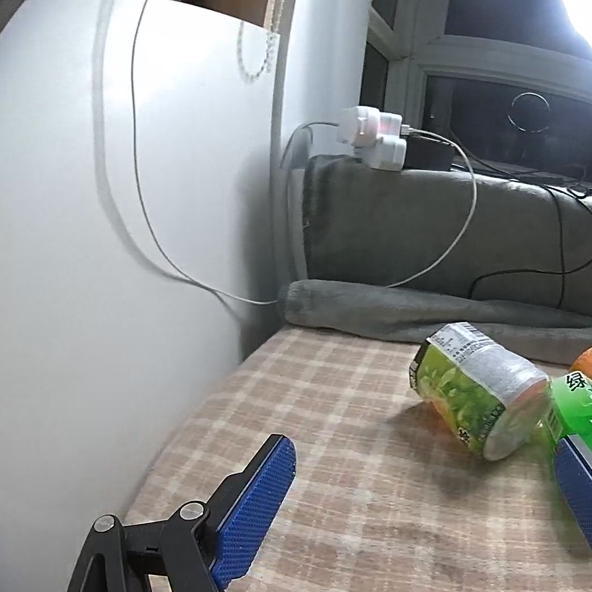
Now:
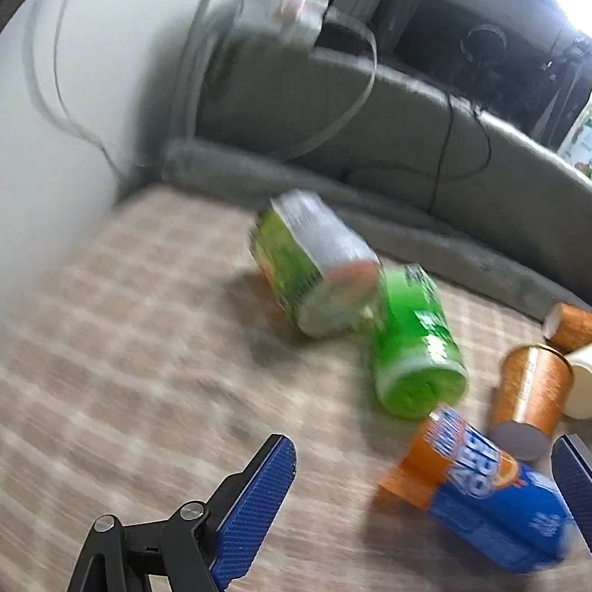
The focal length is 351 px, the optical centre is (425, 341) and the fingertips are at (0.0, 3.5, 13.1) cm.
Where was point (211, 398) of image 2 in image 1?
[411, 541]
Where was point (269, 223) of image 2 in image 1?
[431, 359]
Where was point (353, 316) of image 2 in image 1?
[527, 432]
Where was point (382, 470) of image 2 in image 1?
[587, 573]
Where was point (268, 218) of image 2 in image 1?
[428, 353]
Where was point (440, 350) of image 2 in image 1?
out of view
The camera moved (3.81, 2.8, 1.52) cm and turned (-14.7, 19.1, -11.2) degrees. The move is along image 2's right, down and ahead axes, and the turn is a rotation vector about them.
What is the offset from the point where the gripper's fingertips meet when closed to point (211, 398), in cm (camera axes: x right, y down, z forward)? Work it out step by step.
Match in image 1: (411, 541)
Lens distortion: too large to triangulate
Depth ≈ 19.1 cm
Right of the camera ≈ -13.5 cm
Down from the camera ≈ 3.6 cm
Offset = (right, down, depth) - fingertips = (-13.5, 3.6, 19.1) - (0.0, 3.5, 13.1) = (-13.5, 0.1, 6.0) cm
Between the fingers? no
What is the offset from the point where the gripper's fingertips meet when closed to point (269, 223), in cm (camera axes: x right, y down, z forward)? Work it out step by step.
Match in image 1: (431, 359)
Lens distortion: too large to triangulate
Depth ≈ 24.1 cm
Right of the camera ≈ -12.0 cm
Down from the camera ≈ -9.1 cm
Offset = (right, down, depth) - fingertips = (-12.0, -9.1, 24.1) - (0.0, 3.5, 13.1) = (-12.0, -12.6, 11.0) cm
Between the fingers? no
